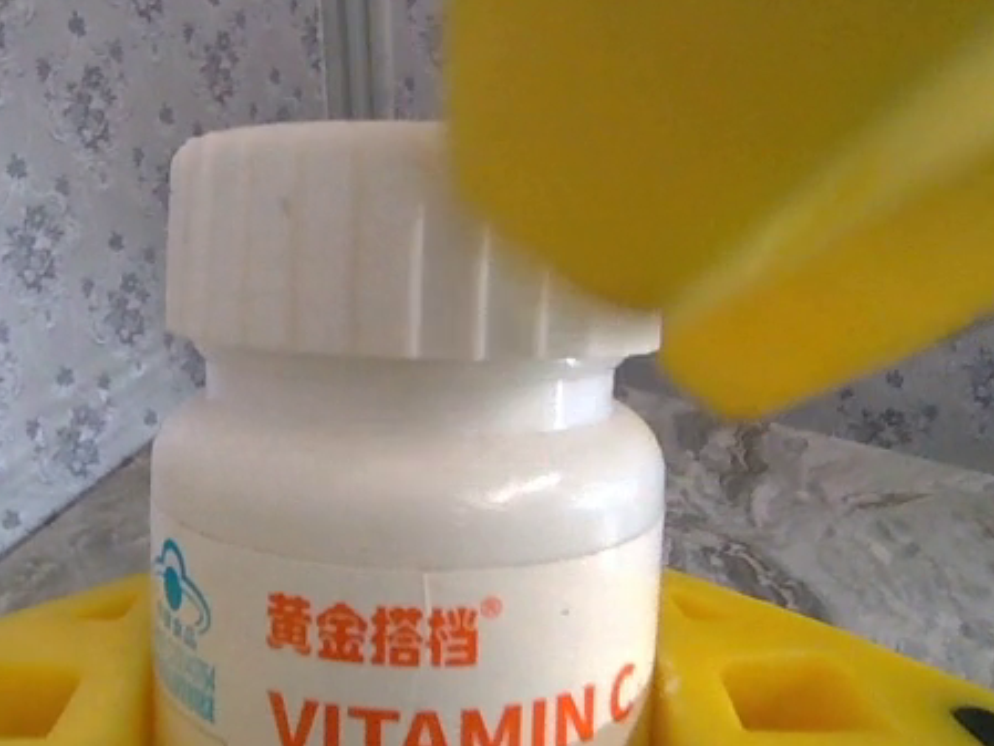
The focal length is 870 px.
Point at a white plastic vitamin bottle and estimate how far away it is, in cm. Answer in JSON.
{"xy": [408, 494], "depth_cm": 5.6}
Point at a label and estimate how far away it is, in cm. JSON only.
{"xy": [330, 693], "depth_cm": 5.7}
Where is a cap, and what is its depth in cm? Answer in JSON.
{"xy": [324, 240], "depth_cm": 5.7}
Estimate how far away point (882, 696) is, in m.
0.07
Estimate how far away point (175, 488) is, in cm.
6.4
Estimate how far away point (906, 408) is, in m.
0.60
